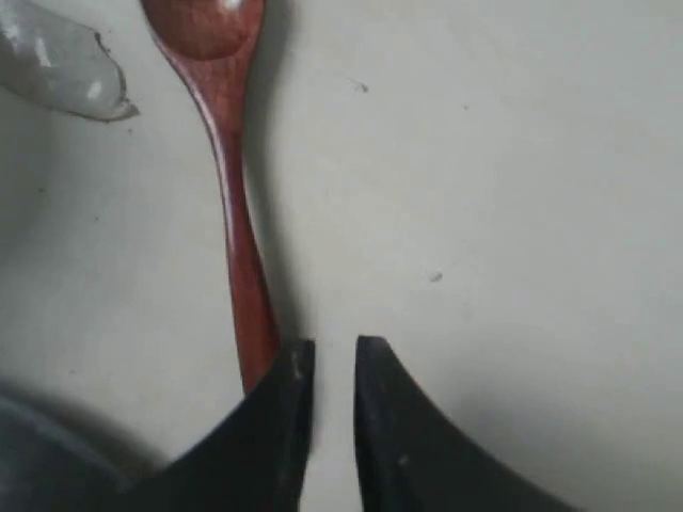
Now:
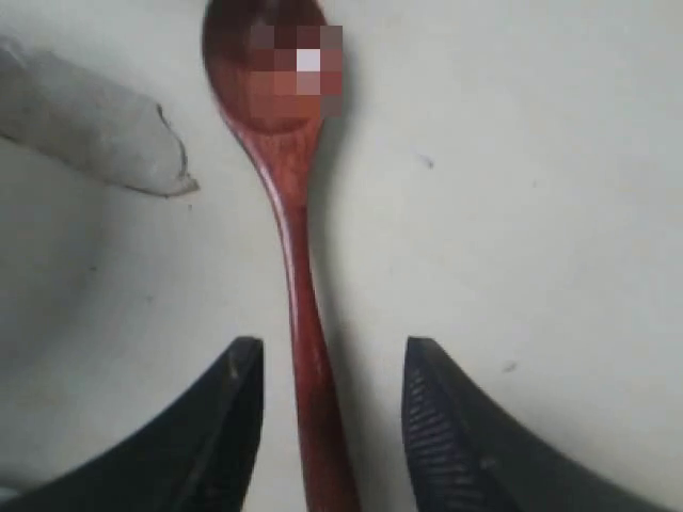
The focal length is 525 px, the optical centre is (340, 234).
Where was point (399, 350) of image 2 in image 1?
[332, 264]
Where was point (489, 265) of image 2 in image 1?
[418, 185]
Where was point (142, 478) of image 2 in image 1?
on the gripper
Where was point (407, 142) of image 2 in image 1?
[340, 67]
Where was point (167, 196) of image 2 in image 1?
[107, 121]
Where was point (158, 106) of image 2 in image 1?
[96, 33]
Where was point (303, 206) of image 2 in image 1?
[237, 130]
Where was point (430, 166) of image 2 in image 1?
[365, 91]
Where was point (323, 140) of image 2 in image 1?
[259, 65]
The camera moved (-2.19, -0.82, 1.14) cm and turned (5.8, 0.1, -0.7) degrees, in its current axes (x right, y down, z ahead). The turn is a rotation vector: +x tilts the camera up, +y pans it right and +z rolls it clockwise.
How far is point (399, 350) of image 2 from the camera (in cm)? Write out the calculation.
In image 1: (332, 264)
Lens distortion: small
With the camera's turn undone = (332, 264) rotated by (-5.8, -0.1, 0.7) degrees = (330, 318)
Disparity in x = 330 - 399 = -69 px
Pixels from centre = 330 - 340 = -10 px
Depth = (focal length · move right - pixels from centre · move ahead) / disparity = (525 · (-2.19) - (-10) · 1.14) / (-69) = (-1149.75 - (-11.4)) / (-69) = -1138.35 / (-69) = 16.5 cm
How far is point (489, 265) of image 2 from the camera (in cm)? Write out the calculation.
In image 1: (418, 185)
Lens distortion: small
With the camera's turn undone = (418, 185) rotated by (-5.8, -0.1, 0.7) degrees = (417, 239)
Disparity in x = 417 - 489 = -72 px
Pixels from centre = 417 - 340 = 77 px
Depth = (focal length · move right - pixels from centre · move ahead) / disparity = (525 · (-2.19) - 77 · 1.14) / (-72) = (-1149.75 - 87.78) / (-72) = -1237.53 / (-72) = 17.2 cm
